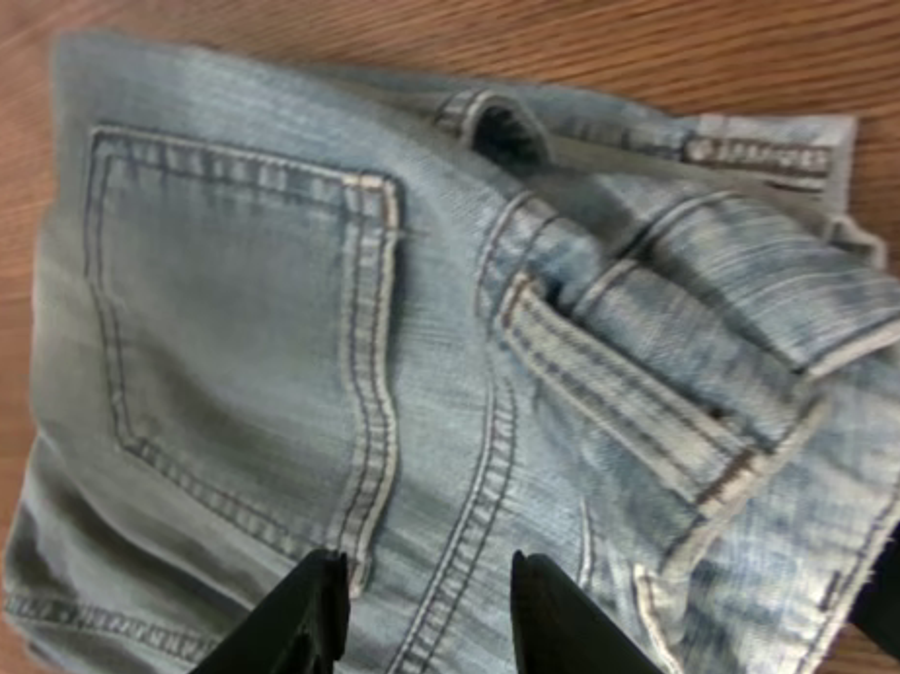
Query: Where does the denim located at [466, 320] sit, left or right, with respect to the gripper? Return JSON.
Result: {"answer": "right"}
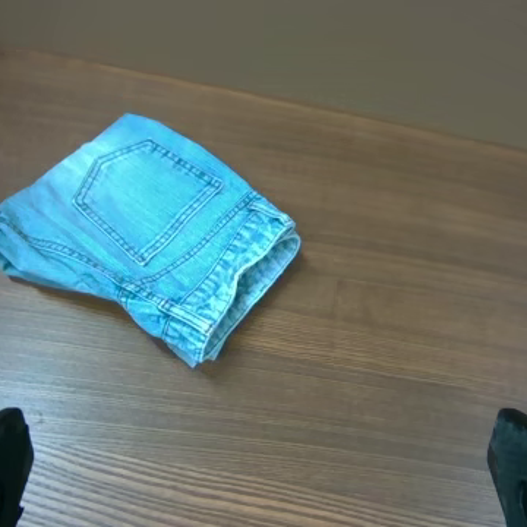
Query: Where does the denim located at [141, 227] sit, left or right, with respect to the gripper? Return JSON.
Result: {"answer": "left"}
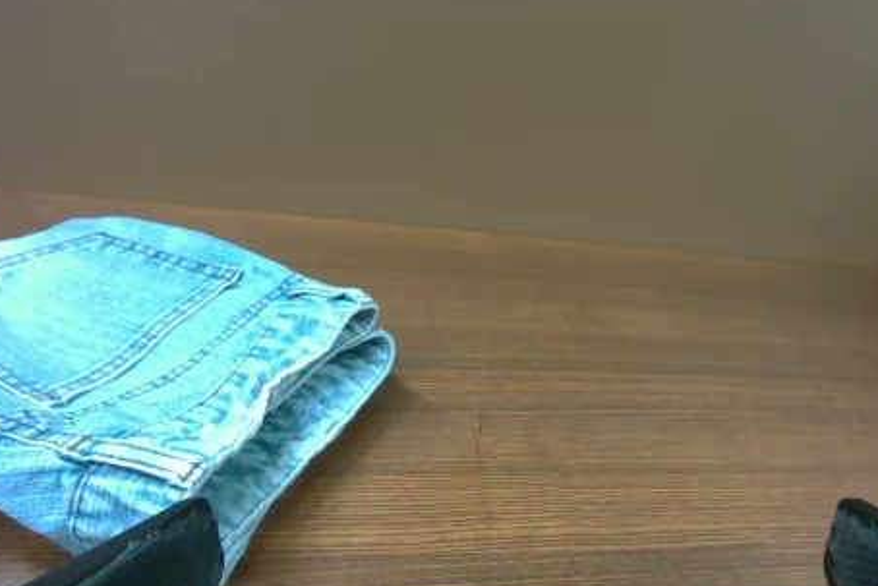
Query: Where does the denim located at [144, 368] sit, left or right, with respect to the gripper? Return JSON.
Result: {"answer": "left"}
